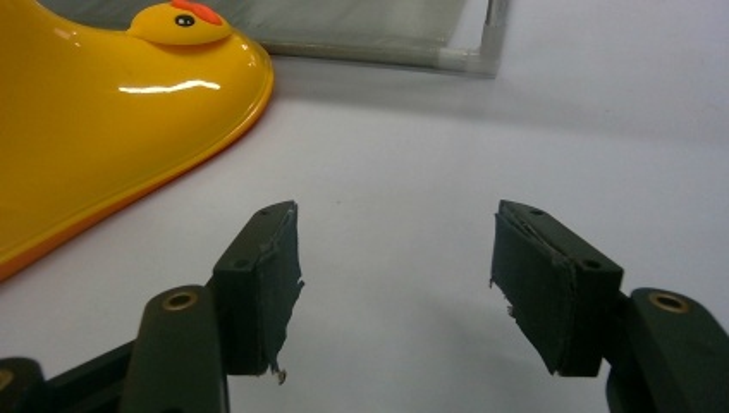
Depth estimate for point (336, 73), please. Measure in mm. 225 millimeters.
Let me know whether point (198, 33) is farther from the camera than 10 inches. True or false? False.
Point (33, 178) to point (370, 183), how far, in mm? 131 millimeters.
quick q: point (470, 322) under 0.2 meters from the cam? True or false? True.
